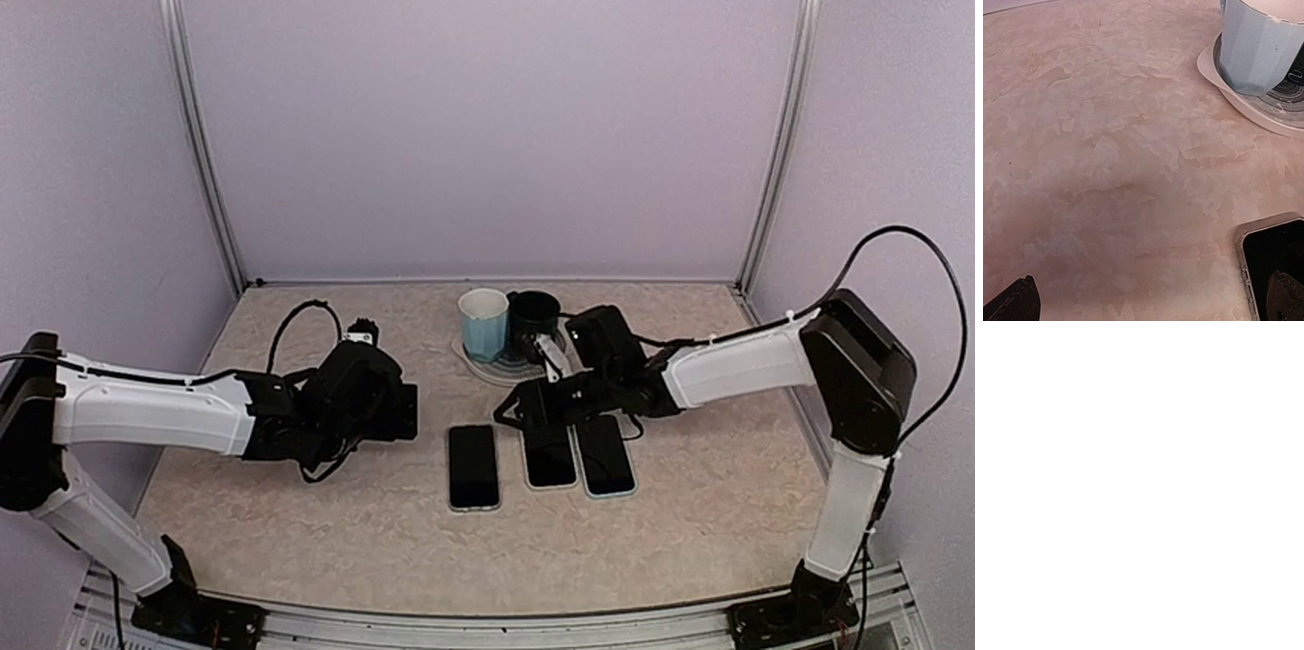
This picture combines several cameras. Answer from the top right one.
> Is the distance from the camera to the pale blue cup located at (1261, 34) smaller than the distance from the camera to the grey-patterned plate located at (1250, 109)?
Yes.
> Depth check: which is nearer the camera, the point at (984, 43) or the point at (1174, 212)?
The point at (1174, 212).
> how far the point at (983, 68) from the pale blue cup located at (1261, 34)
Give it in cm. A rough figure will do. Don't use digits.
Thirty-four centimetres.
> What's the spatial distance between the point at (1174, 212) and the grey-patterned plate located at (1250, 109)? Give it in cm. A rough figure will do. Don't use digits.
Thirteen centimetres.
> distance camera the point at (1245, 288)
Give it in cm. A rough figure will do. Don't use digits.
Twenty centimetres.
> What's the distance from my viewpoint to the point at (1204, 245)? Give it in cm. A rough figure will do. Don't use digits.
Twenty-two centimetres.
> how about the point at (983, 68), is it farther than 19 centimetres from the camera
Yes.
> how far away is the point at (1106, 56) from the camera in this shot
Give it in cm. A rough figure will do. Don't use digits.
Thirty-three centimetres.
